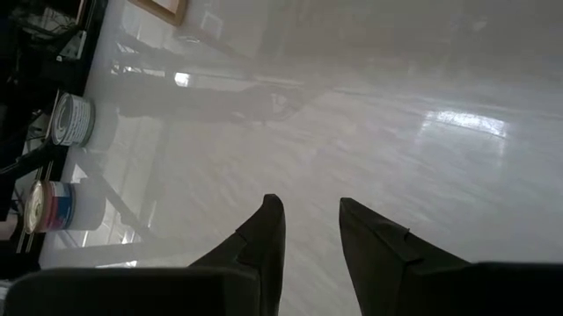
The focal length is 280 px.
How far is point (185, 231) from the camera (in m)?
0.28
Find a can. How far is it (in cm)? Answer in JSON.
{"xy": [75, 111], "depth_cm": 46.1}
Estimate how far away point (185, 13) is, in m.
0.34
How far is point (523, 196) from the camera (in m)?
0.13
